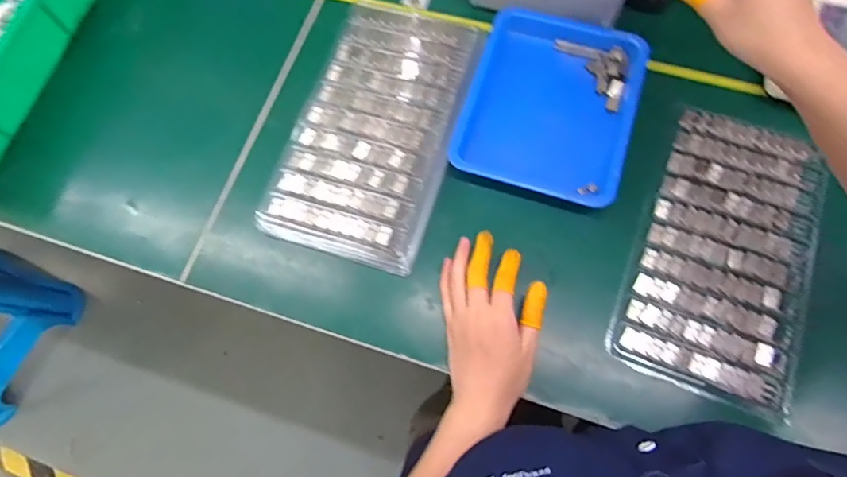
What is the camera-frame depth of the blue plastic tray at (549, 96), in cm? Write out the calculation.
Edge pixels: (570, 20), (527, 190)
Physical size across the line of sight ≈ 19.2 cm
Size in pixels = √((570 - 527)² + (190 - 20)²) = 175 px
Focal length ≈ 500 px
Distance = focal length × physical size / size in pixels = 500 × 19.2 / 175 = 54.9 cm
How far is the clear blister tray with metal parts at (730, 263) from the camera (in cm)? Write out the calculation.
Edge pixels: (777, 132), (691, 390)
Physical size across the line of sight ≈ 26.9 cm
Size in pixels = √((777 - 691)² + (390 - 132)²) = 272 px
Distance = focal length × physical size / size in pixels = 500 × 26.9 / 272 = 49.4 cm
